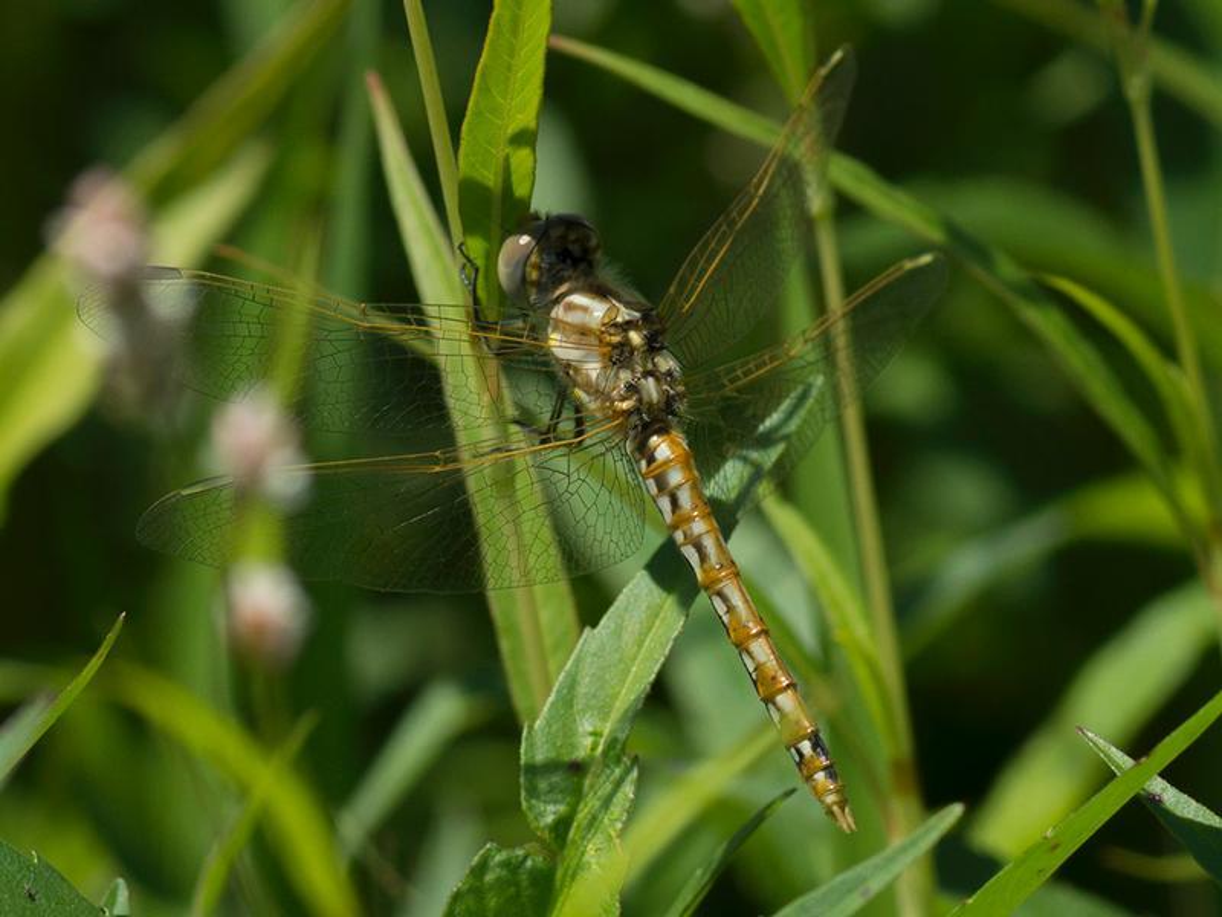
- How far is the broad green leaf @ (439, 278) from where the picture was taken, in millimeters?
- 131 millimeters
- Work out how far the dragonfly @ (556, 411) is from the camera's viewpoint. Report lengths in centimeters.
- 14 centimeters
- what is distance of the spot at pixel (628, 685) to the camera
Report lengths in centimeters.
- 12 centimeters
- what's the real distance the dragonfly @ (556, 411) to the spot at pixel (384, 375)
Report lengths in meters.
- 0.01 meters
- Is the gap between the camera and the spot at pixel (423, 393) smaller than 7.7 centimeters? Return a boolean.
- False
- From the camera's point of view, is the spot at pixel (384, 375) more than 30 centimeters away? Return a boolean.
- False
